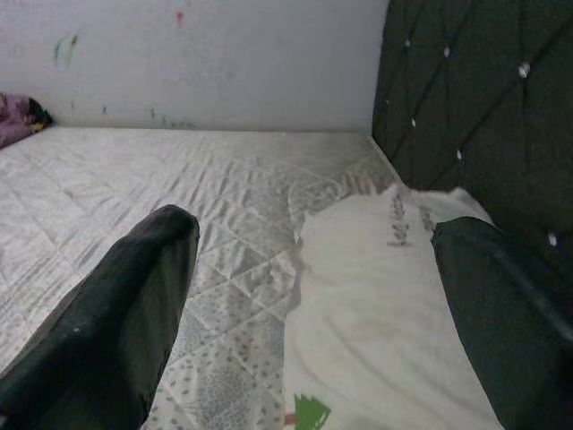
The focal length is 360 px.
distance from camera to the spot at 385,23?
roughly 121.2 cm

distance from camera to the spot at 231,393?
roughly 46.9 cm

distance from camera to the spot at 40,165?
roughly 108.9 cm

